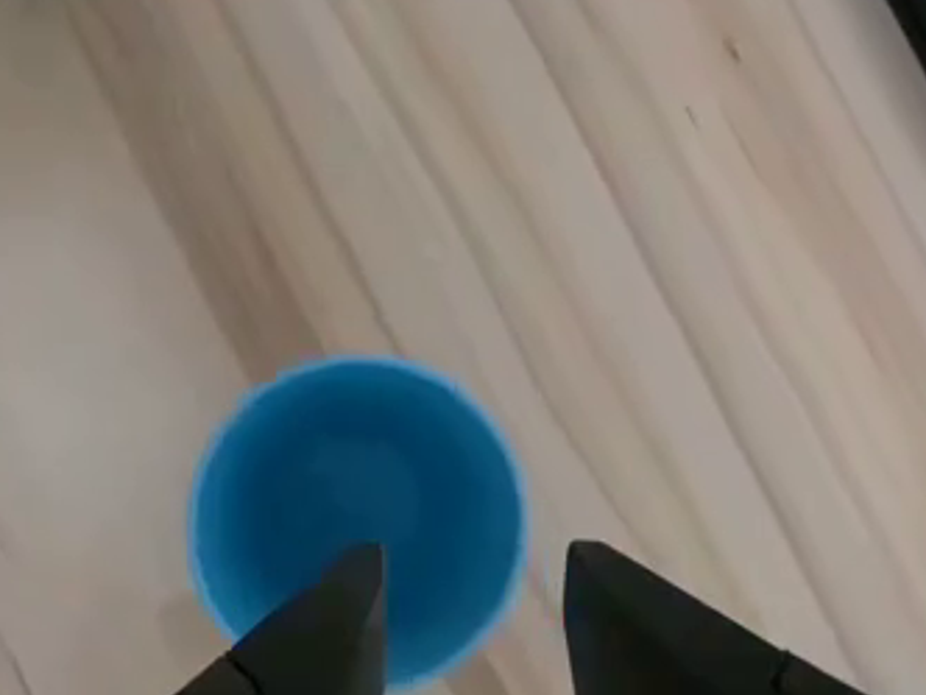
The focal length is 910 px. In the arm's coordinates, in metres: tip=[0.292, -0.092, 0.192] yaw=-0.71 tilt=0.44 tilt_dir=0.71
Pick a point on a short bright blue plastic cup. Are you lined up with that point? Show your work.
Short bright blue plastic cup: at (358, 456)
Where the gripper would land: (392, 518)
Gap right in the picture: about -0.011 m
Gap up in the picture: about 0.021 m
Picture right, in the arm's axes = (cos(yaw), sin(yaw)) = (cos(-0.71), sin(-0.71)) = (0.758, -0.652)
Picture up, in the arm's axes = (-sin(yaw), cos(yaw)) = (0.652, 0.758)
Move = gap right * picture right + gap up * picture up = -0.011 * (0.758, -0.652) + 0.021 * (0.652, 0.758) = (0.005, 0.023) m
New position = tip + move = (0.292, -0.092) + (0.005, 0.023) = (0.297, -0.069) m
Distance to move = sqrt(0.005^2 + 0.023^2) = 0.024 m
Lined up (within 0.02 m)? 0.024 >= 0.02, so no
